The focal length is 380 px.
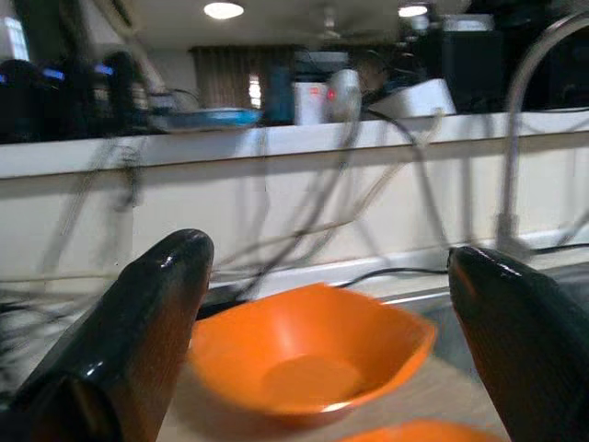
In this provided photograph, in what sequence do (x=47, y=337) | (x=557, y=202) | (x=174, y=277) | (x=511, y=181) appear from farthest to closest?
(x=557, y=202) > (x=511, y=181) > (x=47, y=337) > (x=174, y=277)

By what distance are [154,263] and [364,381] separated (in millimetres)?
291

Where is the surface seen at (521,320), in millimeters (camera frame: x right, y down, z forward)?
(42, 18, 69)

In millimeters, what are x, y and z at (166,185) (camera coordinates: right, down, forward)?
(-169, -47, 475)

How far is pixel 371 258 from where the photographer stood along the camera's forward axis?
56.0cm

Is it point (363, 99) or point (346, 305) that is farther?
point (363, 99)

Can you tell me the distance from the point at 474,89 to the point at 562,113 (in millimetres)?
135

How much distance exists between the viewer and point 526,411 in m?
0.067

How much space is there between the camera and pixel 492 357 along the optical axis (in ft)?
0.255

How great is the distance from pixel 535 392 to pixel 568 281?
0.572 metres

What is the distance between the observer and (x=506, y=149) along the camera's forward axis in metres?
0.513

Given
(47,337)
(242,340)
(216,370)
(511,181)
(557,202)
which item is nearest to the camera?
(216,370)

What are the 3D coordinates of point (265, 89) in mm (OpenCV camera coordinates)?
(-46, -190, 531)

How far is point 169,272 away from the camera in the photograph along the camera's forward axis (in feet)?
0.249

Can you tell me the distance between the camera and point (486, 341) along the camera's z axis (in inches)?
3.15

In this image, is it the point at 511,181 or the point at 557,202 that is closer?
the point at 511,181

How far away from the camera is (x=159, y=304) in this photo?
0.070 metres

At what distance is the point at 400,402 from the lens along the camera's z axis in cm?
29.0

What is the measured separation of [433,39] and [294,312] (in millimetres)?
523

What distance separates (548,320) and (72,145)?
0.484 m

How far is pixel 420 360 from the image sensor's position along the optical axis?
25.9 centimetres

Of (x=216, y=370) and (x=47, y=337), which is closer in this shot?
(x=216, y=370)

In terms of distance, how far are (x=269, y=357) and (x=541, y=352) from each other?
31.9 centimetres
